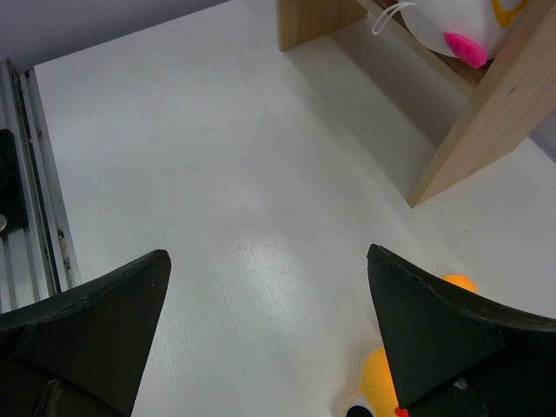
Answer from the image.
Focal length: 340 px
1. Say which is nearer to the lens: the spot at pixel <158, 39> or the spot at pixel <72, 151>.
The spot at pixel <72, 151>.
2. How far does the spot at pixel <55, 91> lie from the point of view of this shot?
Roughly 61.5 cm.
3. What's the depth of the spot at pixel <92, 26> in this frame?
Roughly 67.5 cm.
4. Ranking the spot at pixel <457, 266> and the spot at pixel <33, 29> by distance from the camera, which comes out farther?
The spot at pixel <33, 29>.
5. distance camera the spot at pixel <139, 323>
Roughly 11.7 cm.
